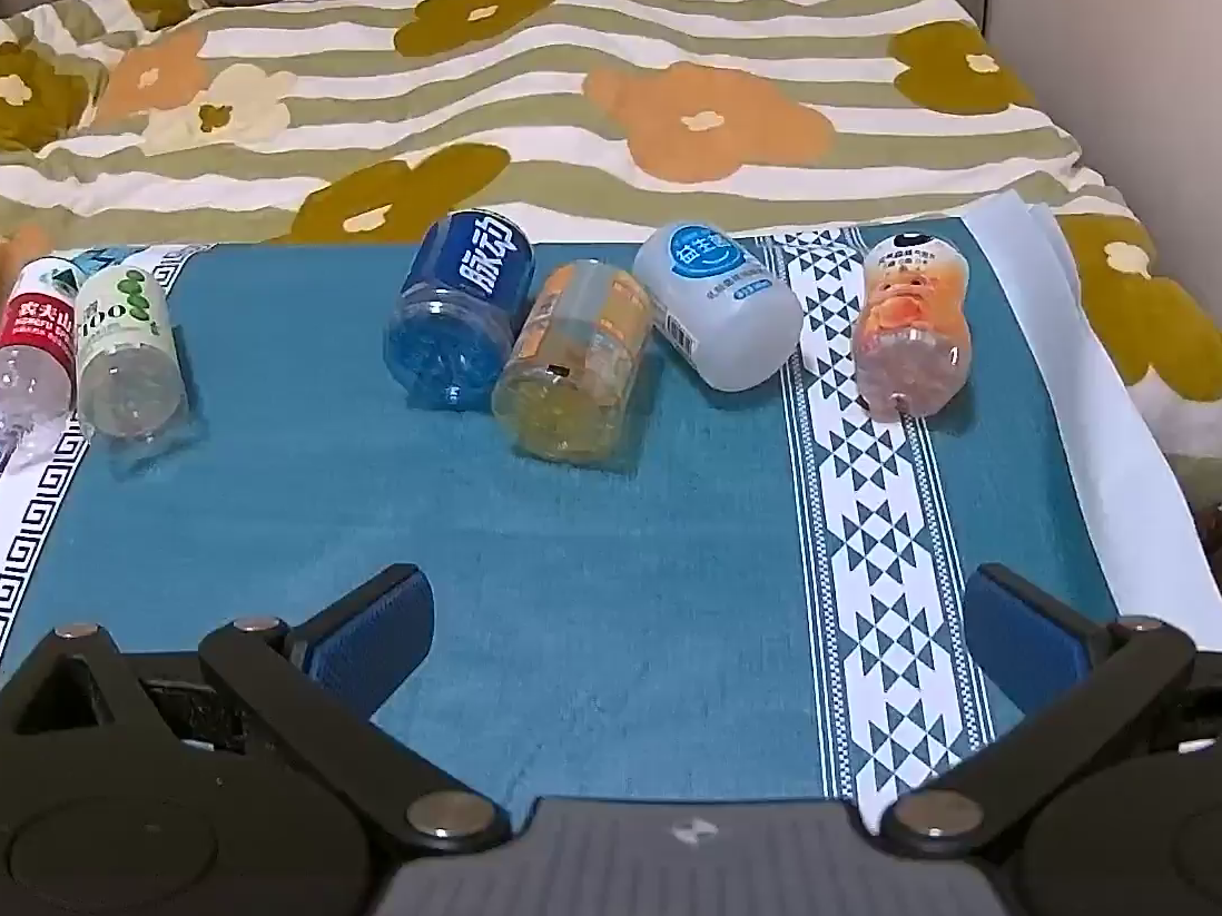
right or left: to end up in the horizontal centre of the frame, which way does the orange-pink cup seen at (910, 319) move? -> left
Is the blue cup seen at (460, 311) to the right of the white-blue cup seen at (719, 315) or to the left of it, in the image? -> left
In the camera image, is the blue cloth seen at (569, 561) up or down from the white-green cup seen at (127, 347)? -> down
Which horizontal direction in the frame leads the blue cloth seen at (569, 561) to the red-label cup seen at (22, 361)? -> left
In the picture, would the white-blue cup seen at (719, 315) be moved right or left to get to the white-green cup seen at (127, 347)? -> left
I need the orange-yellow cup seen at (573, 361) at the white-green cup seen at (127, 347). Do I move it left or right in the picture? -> left
